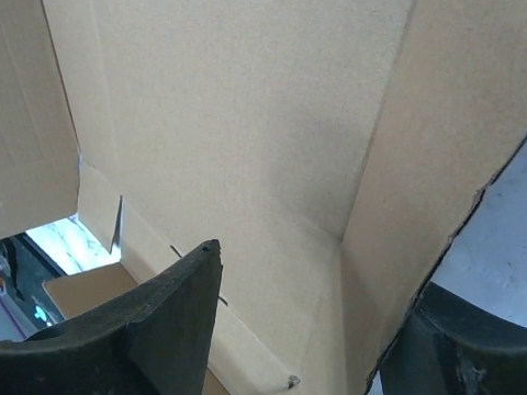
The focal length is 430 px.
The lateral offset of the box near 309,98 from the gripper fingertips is 0.6 centimeters to the right.
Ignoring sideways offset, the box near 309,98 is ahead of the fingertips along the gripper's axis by 4.7 centimeters.
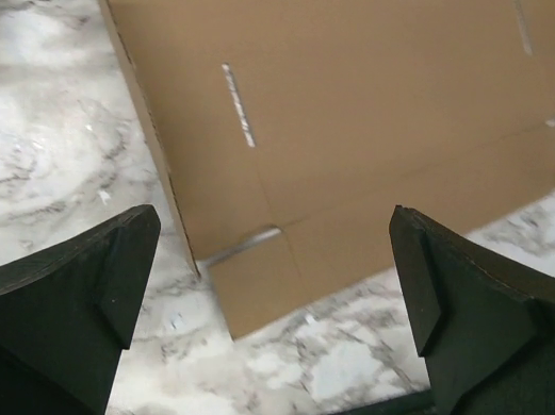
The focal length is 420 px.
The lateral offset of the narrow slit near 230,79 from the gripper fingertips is 3.5 centimeters to the left.
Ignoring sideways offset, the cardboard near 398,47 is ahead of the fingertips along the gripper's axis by 19.6 centimeters.
